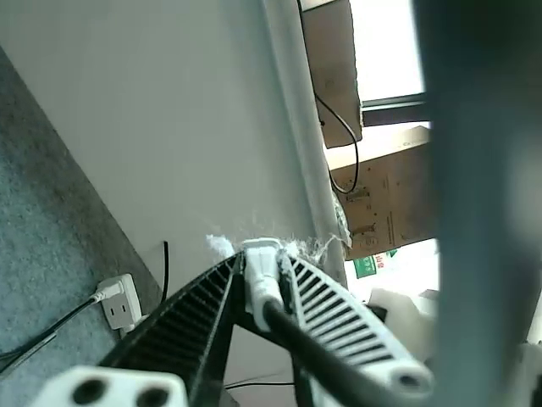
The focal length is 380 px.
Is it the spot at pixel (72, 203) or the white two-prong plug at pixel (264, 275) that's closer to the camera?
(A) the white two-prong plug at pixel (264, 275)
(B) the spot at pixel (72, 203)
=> (A)
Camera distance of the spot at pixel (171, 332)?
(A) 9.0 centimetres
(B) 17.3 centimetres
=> (A)
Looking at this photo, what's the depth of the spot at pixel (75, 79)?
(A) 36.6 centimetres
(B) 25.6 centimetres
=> (A)
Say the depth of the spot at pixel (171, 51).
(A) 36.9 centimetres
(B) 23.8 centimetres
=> (A)
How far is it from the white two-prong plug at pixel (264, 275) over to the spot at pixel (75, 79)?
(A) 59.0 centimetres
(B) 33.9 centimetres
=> (B)
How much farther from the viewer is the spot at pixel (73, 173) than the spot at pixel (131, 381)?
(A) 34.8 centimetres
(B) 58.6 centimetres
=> (A)
